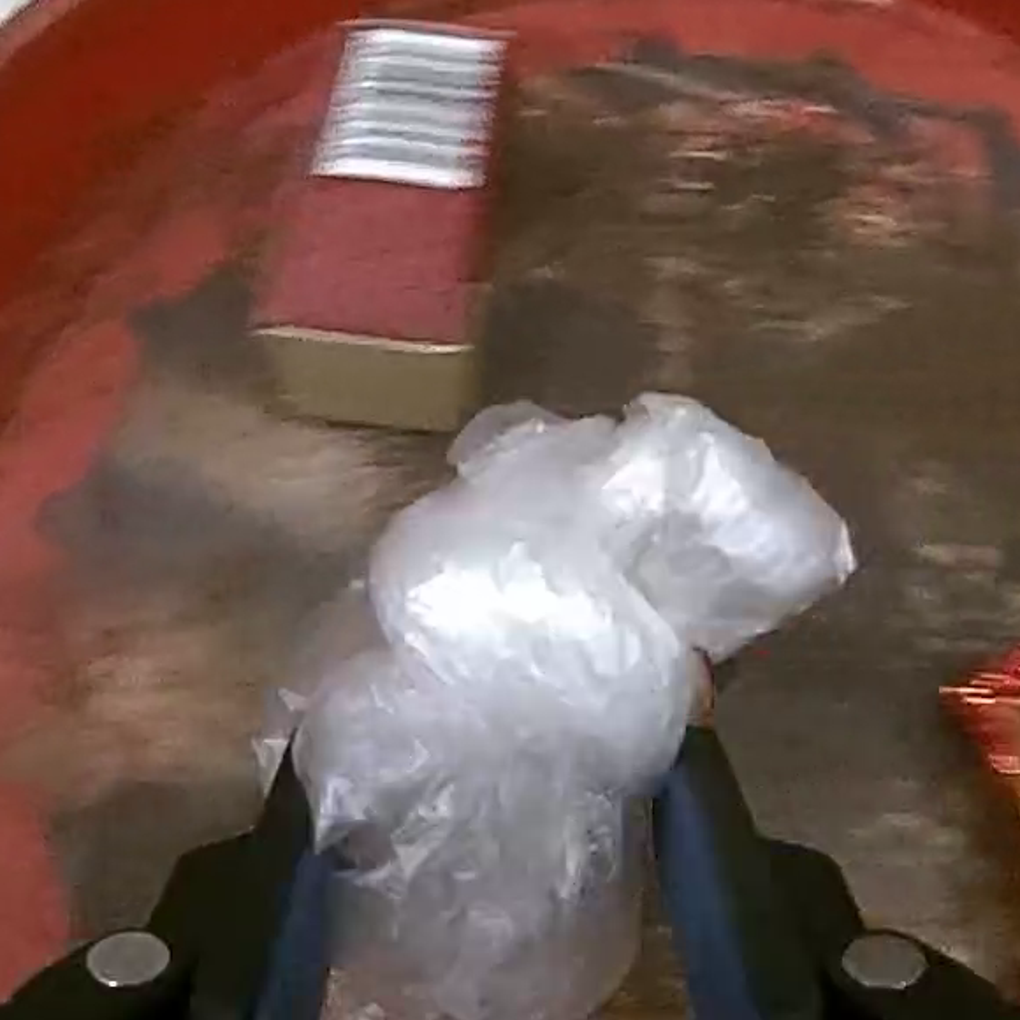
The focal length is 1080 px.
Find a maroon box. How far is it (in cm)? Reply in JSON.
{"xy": [375, 271], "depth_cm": 15.1}
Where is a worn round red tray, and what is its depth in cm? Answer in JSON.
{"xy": [883, 159], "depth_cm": 20.0}
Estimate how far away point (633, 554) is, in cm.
11.5
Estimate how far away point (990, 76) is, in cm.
21.1
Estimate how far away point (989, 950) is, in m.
0.141
